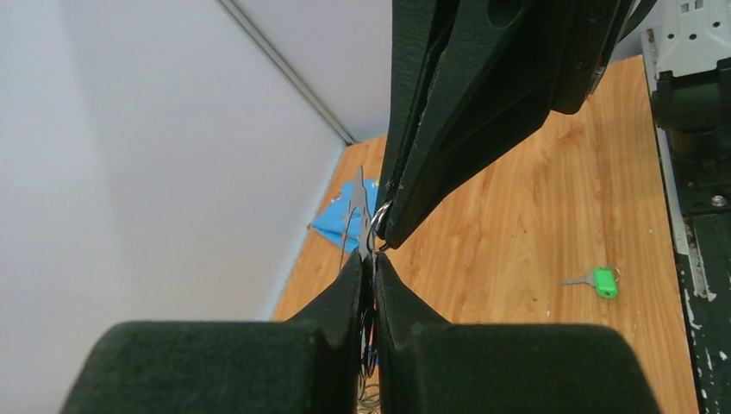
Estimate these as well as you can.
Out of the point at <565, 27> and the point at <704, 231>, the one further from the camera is the point at <704, 231>.
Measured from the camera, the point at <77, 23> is 629 mm away.
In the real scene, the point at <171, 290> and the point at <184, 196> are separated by 182 mm, point to point.
